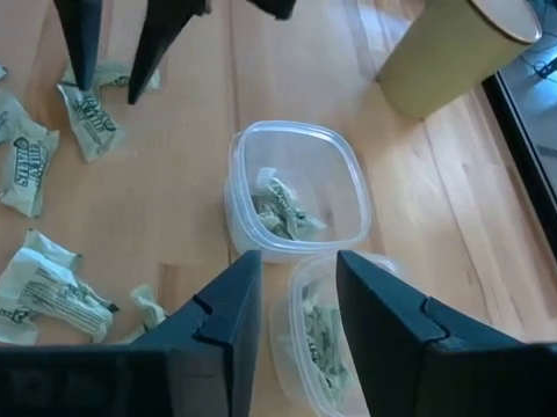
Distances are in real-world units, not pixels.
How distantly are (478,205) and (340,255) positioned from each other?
33.1 centimetres

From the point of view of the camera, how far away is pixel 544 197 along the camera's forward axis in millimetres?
418

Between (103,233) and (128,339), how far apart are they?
0.063 meters

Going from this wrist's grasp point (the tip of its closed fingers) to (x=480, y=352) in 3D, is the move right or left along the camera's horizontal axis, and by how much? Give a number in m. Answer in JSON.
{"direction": "right", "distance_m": 0.019}

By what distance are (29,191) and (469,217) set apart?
0.360 m

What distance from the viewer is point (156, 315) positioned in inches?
7.59

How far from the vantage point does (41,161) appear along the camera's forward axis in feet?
0.700

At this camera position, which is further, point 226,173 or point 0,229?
point 226,173

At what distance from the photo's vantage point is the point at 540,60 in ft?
9.061

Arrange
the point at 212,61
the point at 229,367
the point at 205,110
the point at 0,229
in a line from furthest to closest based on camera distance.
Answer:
1. the point at 212,61
2. the point at 205,110
3. the point at 0,229
4. the point at 229,367

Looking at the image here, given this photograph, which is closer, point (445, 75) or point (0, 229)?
point (0, 229)

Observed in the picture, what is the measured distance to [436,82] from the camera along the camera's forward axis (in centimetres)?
35.8

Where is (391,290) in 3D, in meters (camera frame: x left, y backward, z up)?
(-0.024, -0.082, -0.017)

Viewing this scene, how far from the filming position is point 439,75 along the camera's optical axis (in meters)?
0.352

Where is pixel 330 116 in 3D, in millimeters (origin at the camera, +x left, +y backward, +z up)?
(-47, -346, 84)

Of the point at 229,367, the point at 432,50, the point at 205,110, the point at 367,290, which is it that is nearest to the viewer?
the point at 229,367

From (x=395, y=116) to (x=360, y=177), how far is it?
0.570 feet

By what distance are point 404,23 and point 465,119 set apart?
149 millimetres

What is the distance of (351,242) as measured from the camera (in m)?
0.222

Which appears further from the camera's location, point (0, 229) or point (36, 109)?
point (36, 109)

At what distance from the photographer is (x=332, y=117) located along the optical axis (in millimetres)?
346

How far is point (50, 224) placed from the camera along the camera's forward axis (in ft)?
0.681

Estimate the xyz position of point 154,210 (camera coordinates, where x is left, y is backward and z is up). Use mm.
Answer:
(78, -237, -1)

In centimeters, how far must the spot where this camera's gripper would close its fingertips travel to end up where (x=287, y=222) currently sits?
14.5

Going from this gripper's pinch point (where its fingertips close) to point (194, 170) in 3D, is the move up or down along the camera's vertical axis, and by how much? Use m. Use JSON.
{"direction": "up", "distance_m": 0.044}

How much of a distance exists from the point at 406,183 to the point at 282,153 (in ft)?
0.498

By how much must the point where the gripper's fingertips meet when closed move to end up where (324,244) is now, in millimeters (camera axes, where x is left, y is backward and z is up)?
(-17, -101, -2)
